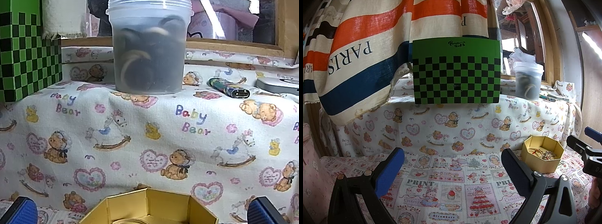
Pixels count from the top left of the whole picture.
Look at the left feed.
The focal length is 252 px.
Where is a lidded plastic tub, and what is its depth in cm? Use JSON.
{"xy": [149, 42], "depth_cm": 24.6}
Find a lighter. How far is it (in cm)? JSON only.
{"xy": [230, 89], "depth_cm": 26.4}
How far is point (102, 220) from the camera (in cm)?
25.4
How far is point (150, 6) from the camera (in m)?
0.232
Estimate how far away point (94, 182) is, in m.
0.276
